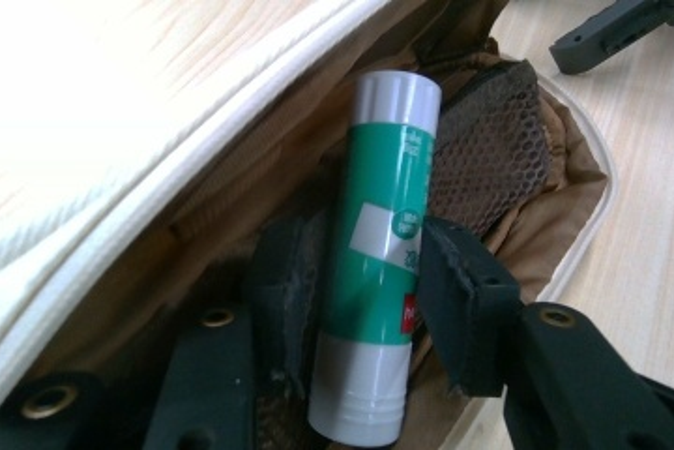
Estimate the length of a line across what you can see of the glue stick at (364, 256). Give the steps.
Physical size: about 2.1 cm
Edge pixels: (332, 253), (416, 263)
Size in the image = sqrt((416 - 332)^2 + (263 - 253)^2) = 85 px
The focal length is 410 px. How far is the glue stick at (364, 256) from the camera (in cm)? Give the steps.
Depth = focal length * physical size / size in the image = 410 * 2.1 / 85 = 10.1 cm
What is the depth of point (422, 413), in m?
0.119
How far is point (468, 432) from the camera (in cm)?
12.9
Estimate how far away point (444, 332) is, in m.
0.083
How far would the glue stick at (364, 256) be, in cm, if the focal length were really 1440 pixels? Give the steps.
Depth = focal length * physical size / size in the image = 1440 * 2.1 / 85 = 35.6 cm
